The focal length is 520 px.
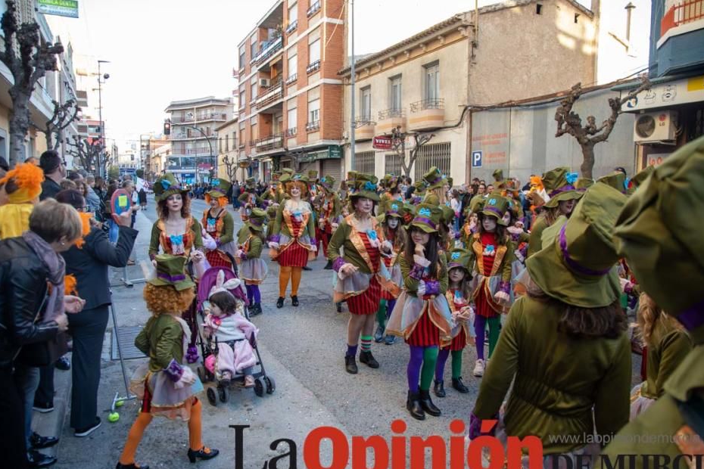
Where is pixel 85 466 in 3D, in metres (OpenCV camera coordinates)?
(-1.99, 1.73, 3.87)

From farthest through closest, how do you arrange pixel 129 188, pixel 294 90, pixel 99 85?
pixel 99 85
pixel 294 90
pixel 129 188

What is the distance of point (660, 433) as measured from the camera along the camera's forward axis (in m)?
1.23

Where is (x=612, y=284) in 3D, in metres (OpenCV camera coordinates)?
(1.26, 0.24, 2.54)

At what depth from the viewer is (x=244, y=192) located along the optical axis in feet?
46.8

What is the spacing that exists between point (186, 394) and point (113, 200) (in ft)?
7.04

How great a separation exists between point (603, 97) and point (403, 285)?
1412 cm

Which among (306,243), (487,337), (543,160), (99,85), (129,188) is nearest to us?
(487,337)

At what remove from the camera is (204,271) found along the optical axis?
6394 millimetres

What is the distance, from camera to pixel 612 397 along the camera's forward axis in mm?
2503

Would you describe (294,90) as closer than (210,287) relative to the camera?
No

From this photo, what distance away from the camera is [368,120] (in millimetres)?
28961

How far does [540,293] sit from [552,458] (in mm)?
806

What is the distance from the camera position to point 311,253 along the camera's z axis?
8966 millimetres

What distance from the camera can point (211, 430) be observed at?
14.8 feet

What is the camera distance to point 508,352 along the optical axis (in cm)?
256

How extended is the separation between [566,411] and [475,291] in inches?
135

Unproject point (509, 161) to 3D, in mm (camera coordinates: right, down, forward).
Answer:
(6015, -2784, 19969)

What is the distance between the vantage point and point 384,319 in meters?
7.39

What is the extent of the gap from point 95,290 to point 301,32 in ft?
112

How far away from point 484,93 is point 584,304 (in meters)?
20.7

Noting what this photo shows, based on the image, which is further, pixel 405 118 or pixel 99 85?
pixel 99 85

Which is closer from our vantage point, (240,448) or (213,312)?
(240,448)
